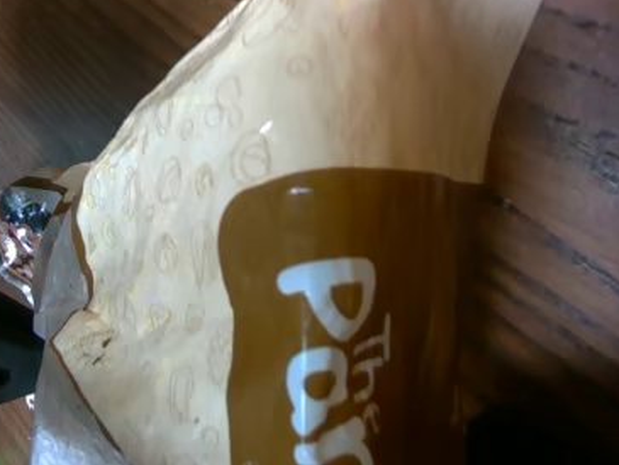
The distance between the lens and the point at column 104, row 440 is 9.8 cm.
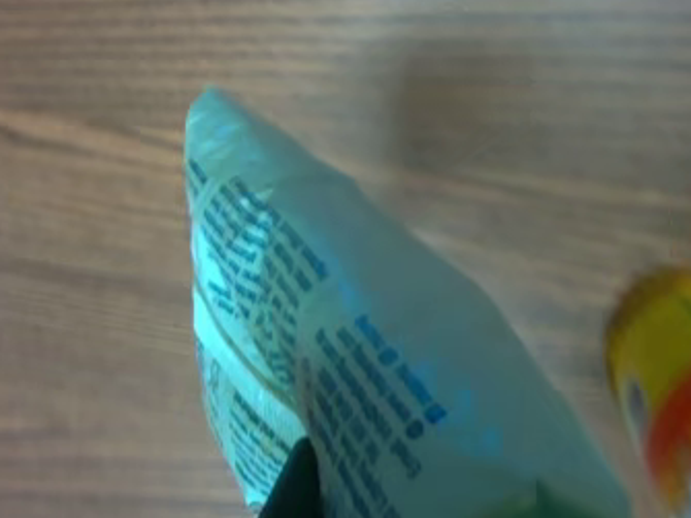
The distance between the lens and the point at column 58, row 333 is 34.7 cm.
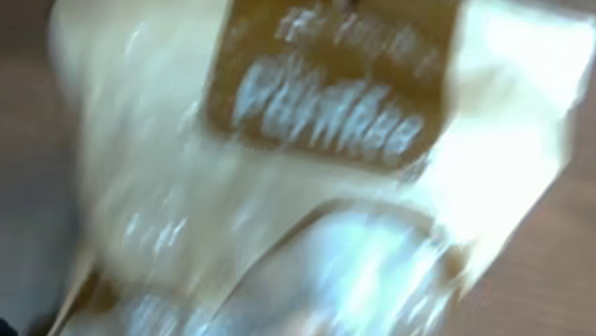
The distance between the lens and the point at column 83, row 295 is 19.4 cm.
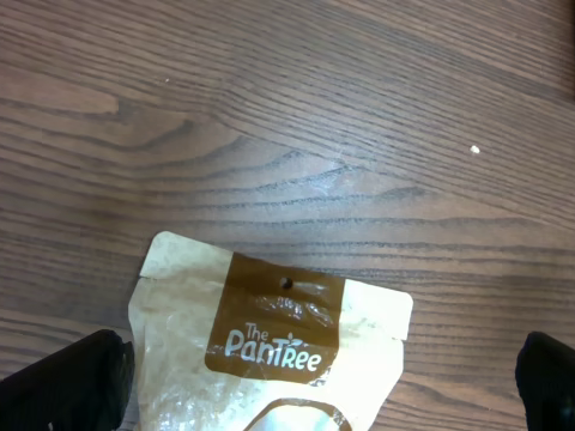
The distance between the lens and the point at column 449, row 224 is 25.0 cm.
